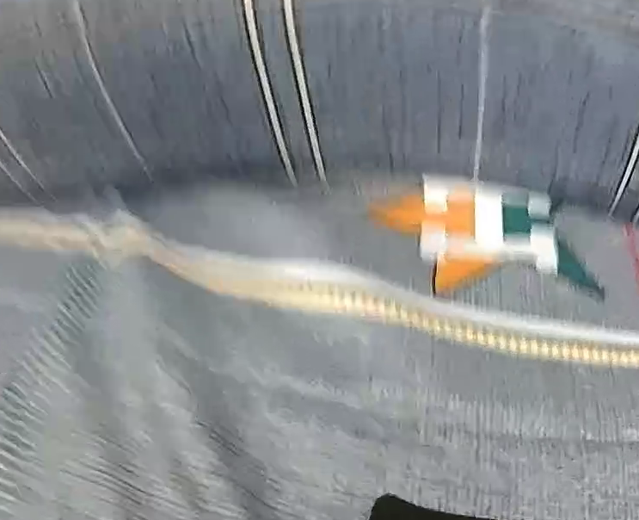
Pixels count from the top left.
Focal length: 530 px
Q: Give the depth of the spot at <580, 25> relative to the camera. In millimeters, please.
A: 173 millimeters.
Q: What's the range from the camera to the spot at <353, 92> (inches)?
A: 8.3 inches.
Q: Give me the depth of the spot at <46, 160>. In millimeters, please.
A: 247 millimeters.
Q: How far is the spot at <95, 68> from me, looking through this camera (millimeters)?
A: 212 millimeters.
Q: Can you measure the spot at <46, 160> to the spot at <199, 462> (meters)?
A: 0.193 meters.
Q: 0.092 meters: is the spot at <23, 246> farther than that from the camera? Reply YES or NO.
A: YES.
